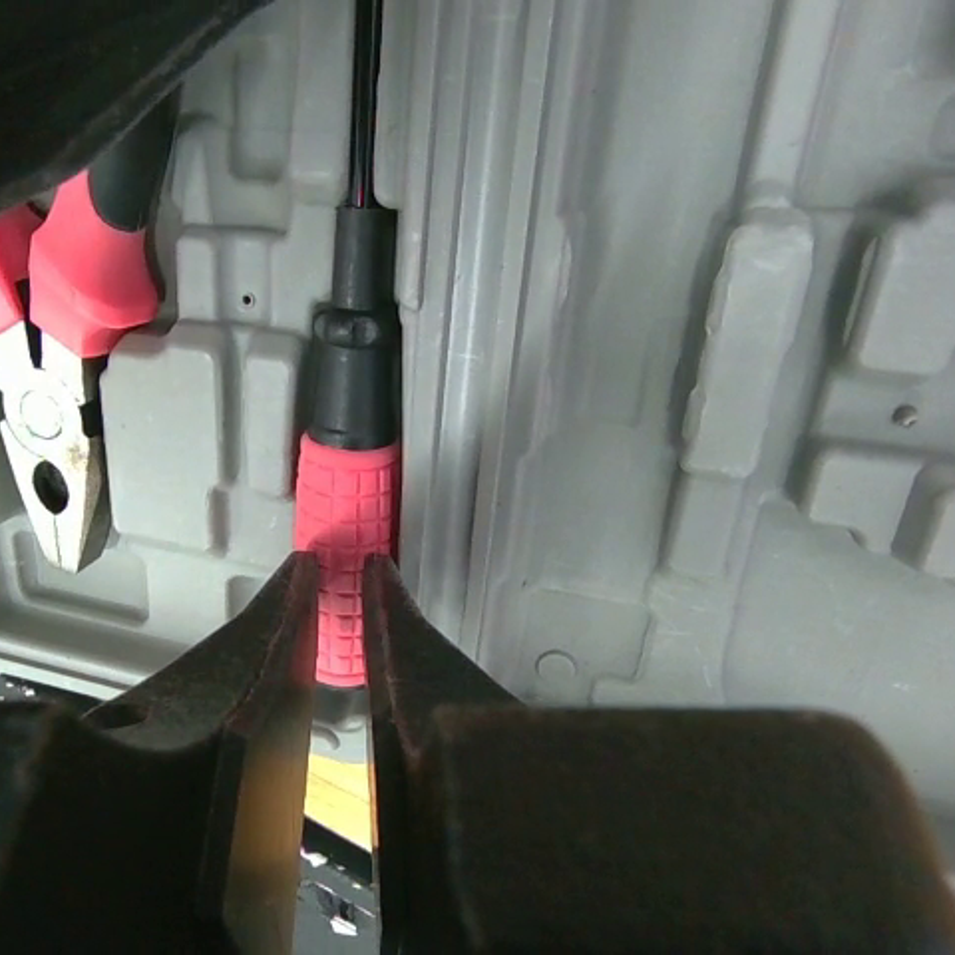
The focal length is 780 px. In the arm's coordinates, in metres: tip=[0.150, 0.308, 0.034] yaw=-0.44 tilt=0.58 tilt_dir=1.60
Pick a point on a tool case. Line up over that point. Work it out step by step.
Tool case: pixel (709, 229)
Going straight down, the gripper lands at: (340, 573)
Gap right in the image ≈ 0.058 m
Gap up in the image ≈ 0.064 m
Image right, in the arm's axes = (cos(yaw), sin(yaw)) = (cos(-0.44), sin(-0.44)) = (0.905, -0.426)
Image up, in the arm's axes = (-sin(yaw), cos(yaw)) = (0.426, 0.905)
Move = gap right × image right + gap up × image up = 0.058 × (0.905, -0.426) + 0.064 × (0.426, 0.905) = (0.080, 0.033) m
Target = tip + move = (0.150, 0.308) + (0.080, 0.033) = (0.230, 0.341) m
Distance to move = √(0.080² + 0.033²) = 0.087 m
Lined up before moving (within 0.02 m)? 0.087 ≥ 0.02, so no
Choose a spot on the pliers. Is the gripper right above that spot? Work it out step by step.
Pliers: pixel (76, 259)
Going straight down, the gripper lands at: (340, 573)
Gap right in the image ≈ -0.050 m
Gap up in the image ≈ 0.057 m
Image right, in the arm's axes = (cos(yaw), sin(yaw)) = (cos(-0.44), sin(-0.44)) = (0.905, -0.426)
Image up, in the arm's axes = (-sin(yaw), cos(yaw)) = (0.426, 0.905)
Move = gap right × image right + gap up × image up = -0.050 × (0.905, -0.426) + 0.057 × (0.426, 0.905) = (-0.021, 0.073) m
Target = tip + move = (0.150, 0.308) + (-0.021, 0.073) = (0.129, 0.381) m
Distance to move = √((-0.021)² + 0.073²) = 0.076 m
Lined up (within 0.02 m)? 0.076 ≥ 0.02, so no
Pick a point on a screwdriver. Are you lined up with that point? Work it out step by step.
Screwdriver: pixel (351, 456)
Going straight down, the gripper lands at: (340, 573)
Gap right in the image ≈ 0.003 m
Gap up in the image ≈ 0.024 m
Image right, in the arm's axes = (cos(yaw), sin(yaw)) = (cos(-0.44), sin(-0.44)) = (0.905, -0.426)
Image up, in the arm's axes = (-sin(yaw), cos(yaw)) = (0.426, 0.905)
Move = gap right × image right + gap up × image up = 0.003 × (0.905, -0.426) + 0.024 × (0.426, 0.905) = (0.013, 0.020) m
Target = tip + move = (0.150, 0.308) + (0.013, 0.020) = (0.163, 0.328) m
Distance to move = √(0.013² + 0.020²) = 0.024 m
Lined up (within 0.02 m)? 0.024 ≥ 0.02, so no
